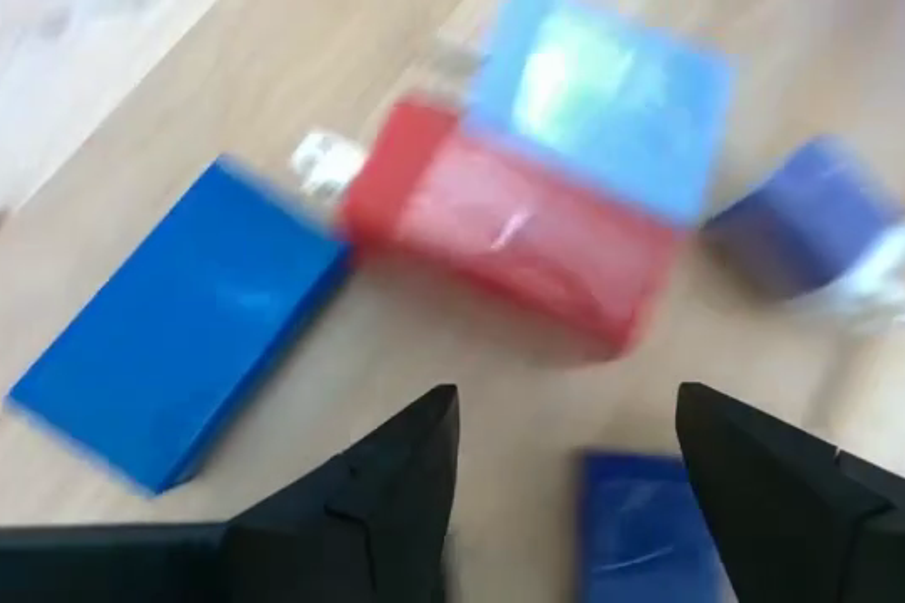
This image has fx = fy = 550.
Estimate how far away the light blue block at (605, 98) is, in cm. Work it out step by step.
Physical span ~ 5.6 cm
Endpoints: (488, 45), (718, 150)
Apparent span = sqrt((718 - 488)**2 + (150 - 45)**2) = 253 px
Distance from the camera = focal length * physical span / apparent span = 550 * 5.6 / 253 = 12.2 cm
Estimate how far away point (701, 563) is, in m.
0.119
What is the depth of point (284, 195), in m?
0.130
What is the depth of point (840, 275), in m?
0.123
